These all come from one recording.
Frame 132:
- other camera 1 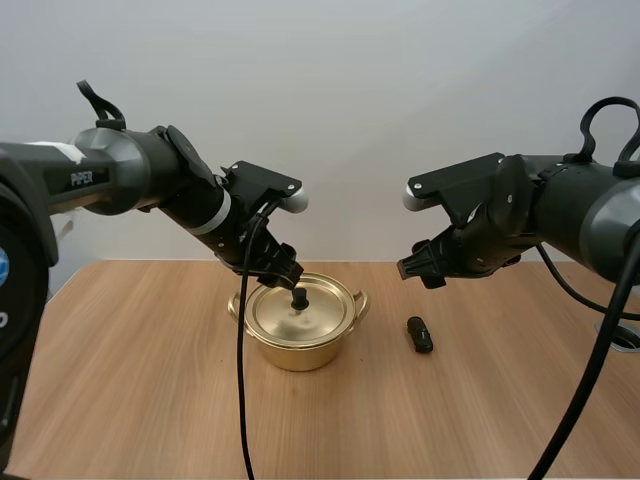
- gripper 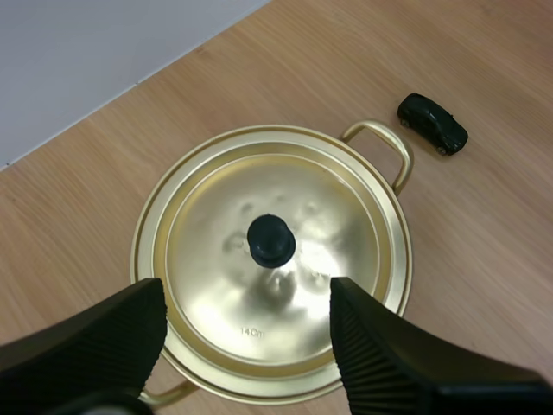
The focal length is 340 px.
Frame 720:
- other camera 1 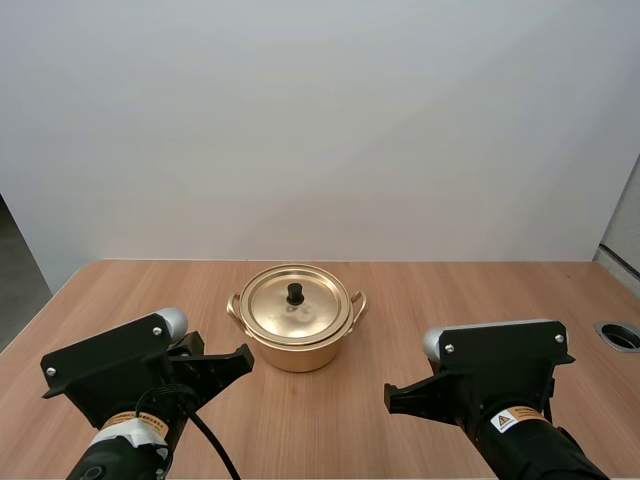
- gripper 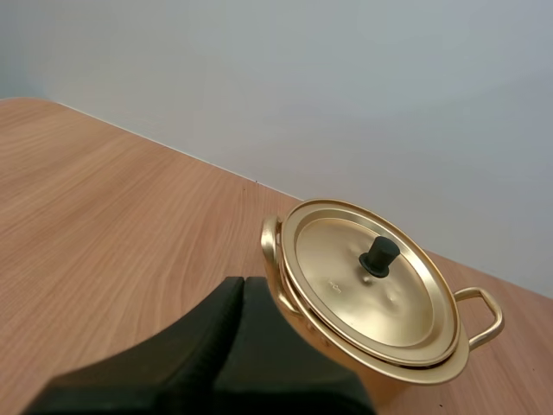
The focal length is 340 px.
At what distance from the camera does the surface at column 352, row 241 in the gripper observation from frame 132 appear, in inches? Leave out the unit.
8.2

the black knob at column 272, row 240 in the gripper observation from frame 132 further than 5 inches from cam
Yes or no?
Yes

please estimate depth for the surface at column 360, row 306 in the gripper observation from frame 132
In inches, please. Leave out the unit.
3.5

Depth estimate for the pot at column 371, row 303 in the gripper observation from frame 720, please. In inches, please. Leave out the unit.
9.8

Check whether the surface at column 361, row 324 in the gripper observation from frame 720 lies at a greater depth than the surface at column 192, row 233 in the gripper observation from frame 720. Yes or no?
No

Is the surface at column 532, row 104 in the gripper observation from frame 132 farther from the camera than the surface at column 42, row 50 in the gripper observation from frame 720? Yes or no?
No

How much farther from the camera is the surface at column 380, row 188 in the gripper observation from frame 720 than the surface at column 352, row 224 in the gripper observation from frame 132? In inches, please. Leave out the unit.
10.9

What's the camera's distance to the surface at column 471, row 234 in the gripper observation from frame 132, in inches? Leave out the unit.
11.2

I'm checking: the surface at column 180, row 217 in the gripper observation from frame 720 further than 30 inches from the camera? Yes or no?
No

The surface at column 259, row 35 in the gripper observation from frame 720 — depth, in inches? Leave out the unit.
15.4

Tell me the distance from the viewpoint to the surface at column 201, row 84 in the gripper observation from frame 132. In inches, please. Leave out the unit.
13.2

